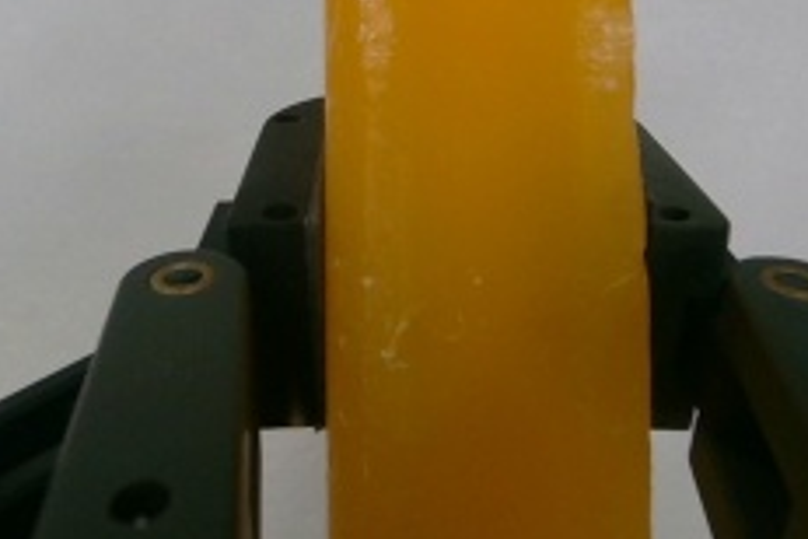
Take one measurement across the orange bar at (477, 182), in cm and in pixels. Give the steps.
Actual span ~ 3.3 cm
Edges: (327, 184), (642, 180)
Span in pixels = sqrt((642 - 327)**2 + (184 - 180)**2) = 315 px
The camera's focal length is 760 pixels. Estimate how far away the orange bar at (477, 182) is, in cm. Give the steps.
Depth = focal length * actual span / span in pixels = 760 * 3.3 / 315 = 8.0 cm
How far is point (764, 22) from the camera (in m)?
0.23
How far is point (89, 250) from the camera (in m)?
0.20
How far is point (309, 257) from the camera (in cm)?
8.2
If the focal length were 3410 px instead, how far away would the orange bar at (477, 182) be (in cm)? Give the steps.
Depth = focal length * actual span / span in pixels = 3410 * 3.3 / 315 = 35.7 cm
